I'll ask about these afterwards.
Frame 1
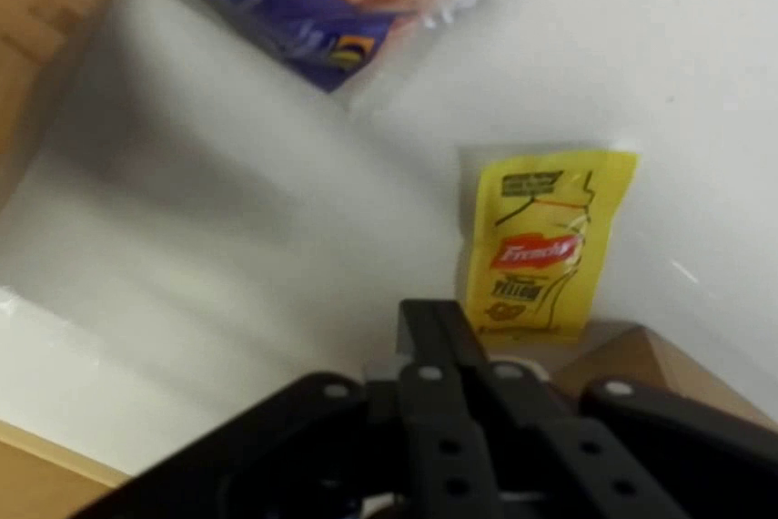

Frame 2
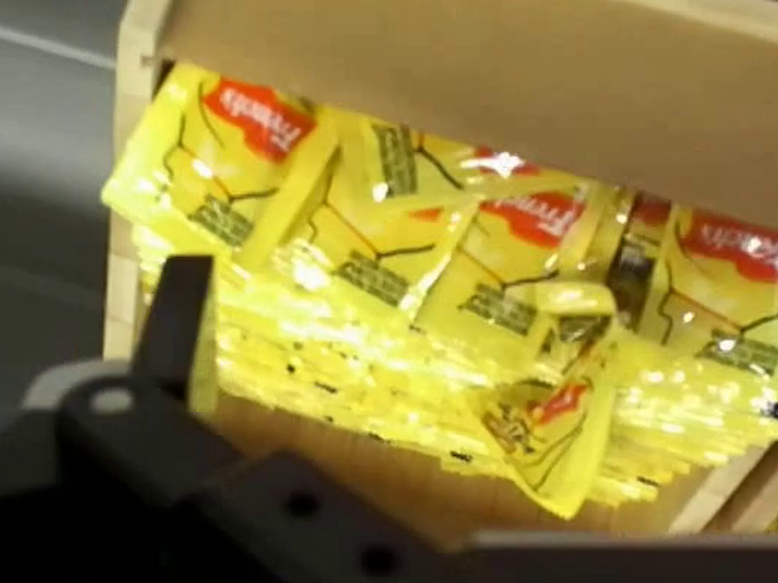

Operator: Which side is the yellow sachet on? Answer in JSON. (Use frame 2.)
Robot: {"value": "left"}
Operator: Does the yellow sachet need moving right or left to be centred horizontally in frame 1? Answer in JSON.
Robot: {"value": "left"}
